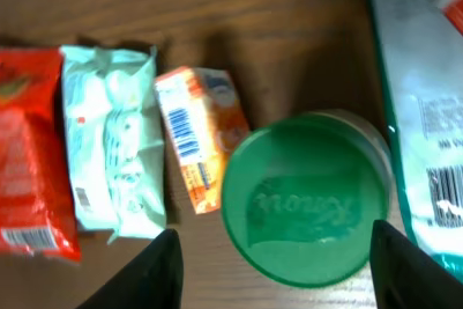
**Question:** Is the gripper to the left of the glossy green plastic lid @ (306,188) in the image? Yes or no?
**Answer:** yes

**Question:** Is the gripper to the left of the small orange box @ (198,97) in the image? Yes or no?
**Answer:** no

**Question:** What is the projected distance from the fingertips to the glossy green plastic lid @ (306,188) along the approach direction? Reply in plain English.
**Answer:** Measured along the approach axis, the fingertips are short of the glossy green plastic lid @ (306,188) by 1.8 inches.

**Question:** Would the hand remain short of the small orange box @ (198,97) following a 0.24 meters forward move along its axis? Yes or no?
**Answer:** no

